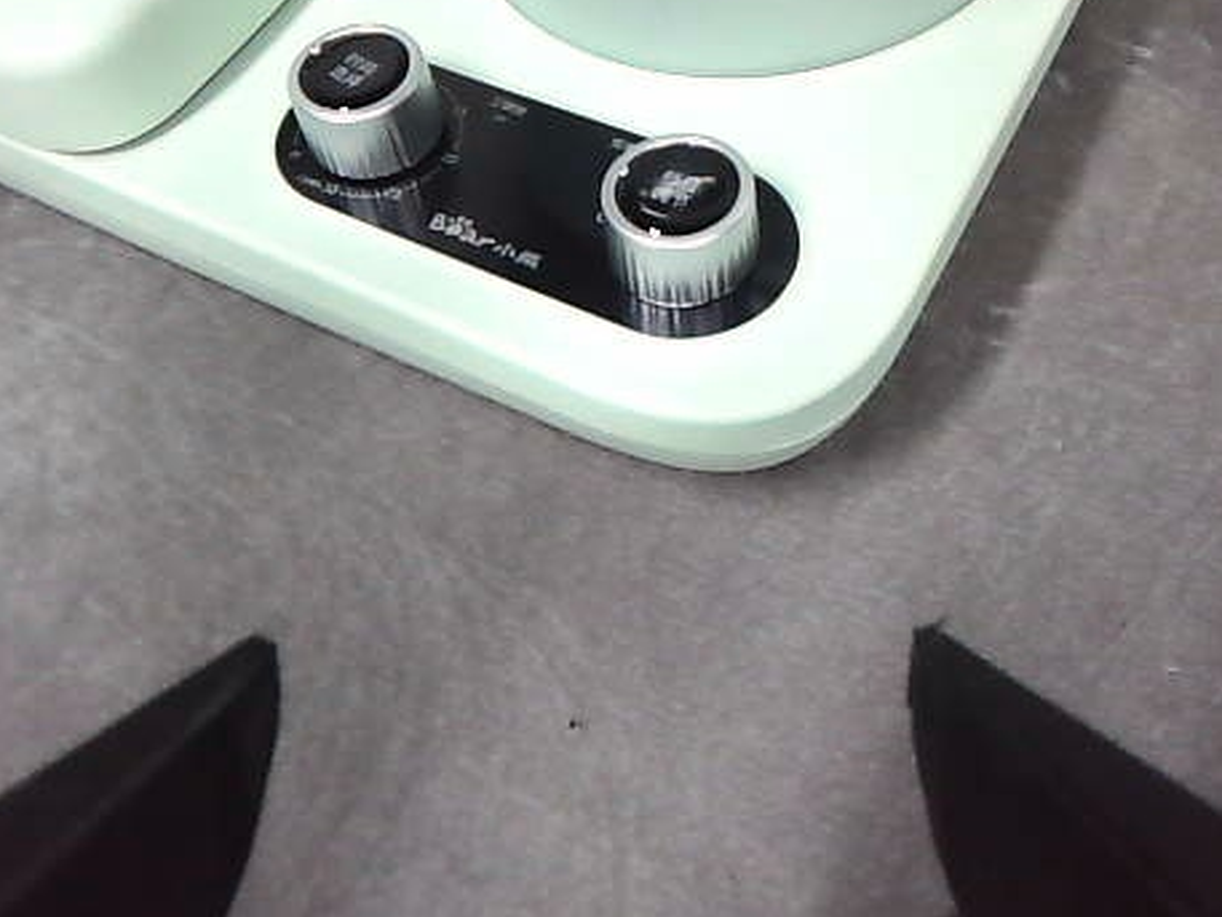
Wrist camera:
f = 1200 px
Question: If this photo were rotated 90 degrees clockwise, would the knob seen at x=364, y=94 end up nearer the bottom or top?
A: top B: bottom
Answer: A

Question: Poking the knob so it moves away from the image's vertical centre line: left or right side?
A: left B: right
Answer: B

